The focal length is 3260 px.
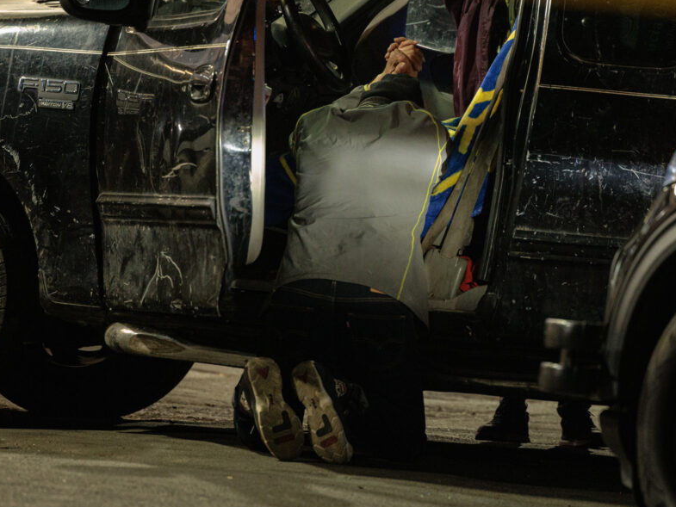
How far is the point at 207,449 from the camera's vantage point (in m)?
11.9

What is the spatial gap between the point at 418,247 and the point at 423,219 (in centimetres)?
19

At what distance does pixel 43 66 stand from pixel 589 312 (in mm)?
2380

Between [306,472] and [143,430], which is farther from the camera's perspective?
[143,430]

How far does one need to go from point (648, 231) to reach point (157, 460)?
2.66m

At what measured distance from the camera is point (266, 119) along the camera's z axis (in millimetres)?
12273

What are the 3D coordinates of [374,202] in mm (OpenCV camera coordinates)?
(130, -183, 11753)

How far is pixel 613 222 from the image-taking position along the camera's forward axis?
36.1 feet

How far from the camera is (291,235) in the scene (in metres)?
11.7

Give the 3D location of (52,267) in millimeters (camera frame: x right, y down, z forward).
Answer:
(-1049, 51, 12016)

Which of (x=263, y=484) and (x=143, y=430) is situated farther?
(x=143, y=430)

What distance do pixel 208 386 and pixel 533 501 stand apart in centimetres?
774

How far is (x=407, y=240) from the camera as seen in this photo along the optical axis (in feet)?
38.3

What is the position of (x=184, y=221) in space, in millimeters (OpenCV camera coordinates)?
(-541, -112, 11538)

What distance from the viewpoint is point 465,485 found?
36.3 ft

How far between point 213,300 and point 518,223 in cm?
114

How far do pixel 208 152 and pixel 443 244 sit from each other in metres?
1.02

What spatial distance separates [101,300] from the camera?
1200 cm

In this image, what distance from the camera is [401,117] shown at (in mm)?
12033

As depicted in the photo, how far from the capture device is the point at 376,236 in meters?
11.6

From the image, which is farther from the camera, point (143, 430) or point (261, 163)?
point (143, 430)
